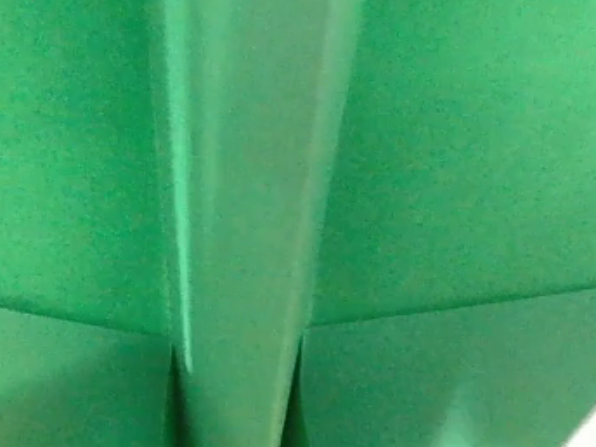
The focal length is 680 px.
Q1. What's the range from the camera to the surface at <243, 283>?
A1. 8.3 centimetres

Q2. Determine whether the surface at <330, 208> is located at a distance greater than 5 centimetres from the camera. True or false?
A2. True

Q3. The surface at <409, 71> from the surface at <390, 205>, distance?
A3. 1.7 centimetres

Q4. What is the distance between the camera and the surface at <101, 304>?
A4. 9.1 centimetres

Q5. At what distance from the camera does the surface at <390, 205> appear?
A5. 9.0 centimetres

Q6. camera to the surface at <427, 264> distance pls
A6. 9.2 centimetres

